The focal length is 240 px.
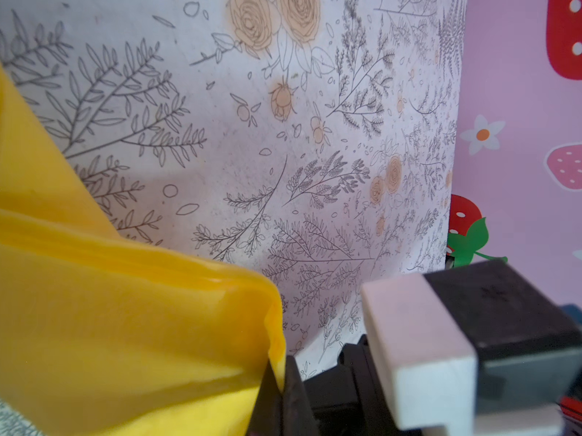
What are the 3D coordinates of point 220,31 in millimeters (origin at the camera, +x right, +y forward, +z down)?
(-34, 119, -83)

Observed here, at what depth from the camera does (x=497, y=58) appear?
0.415 meters

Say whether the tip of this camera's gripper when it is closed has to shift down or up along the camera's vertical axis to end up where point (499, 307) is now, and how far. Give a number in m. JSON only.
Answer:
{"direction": "up", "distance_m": 0.033}

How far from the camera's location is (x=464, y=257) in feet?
1.769

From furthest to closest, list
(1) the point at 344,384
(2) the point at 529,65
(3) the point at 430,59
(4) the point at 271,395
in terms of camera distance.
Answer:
(2) the point at 529,65 → (3) the point at 430,59 → (1) the point at 344,384 → (4) the point at 271,395

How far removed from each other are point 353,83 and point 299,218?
0.372 feet

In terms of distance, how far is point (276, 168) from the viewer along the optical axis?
15.4 centimetres

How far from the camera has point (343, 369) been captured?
0.418 feet

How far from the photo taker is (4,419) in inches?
3.08

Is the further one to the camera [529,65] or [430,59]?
[529,65]

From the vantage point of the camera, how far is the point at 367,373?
0.126 m

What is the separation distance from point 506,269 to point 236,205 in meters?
0.115

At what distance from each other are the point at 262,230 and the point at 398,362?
0.105m

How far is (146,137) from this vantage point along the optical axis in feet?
0.332

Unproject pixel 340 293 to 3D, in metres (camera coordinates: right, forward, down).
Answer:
(0.045, 0.228, 0.067)

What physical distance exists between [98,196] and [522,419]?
0.503 ft

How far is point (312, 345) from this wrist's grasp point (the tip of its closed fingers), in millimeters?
126

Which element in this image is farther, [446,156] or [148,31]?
[446,156]

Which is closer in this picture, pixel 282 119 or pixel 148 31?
pixel 148 31

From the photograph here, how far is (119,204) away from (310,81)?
0.133m

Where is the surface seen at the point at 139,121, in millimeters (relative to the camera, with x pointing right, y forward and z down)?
(-62, 99, -36)

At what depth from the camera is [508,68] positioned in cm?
41.1

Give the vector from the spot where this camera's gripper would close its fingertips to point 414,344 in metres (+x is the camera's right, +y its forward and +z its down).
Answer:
(0.036, -0.029, -0.024)

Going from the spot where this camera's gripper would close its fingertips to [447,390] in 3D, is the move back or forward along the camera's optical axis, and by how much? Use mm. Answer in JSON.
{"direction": "back", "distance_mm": 30}

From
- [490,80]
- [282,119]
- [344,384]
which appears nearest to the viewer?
[344,384]

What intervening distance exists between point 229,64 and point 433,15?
0.974ft

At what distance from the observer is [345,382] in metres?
0.122
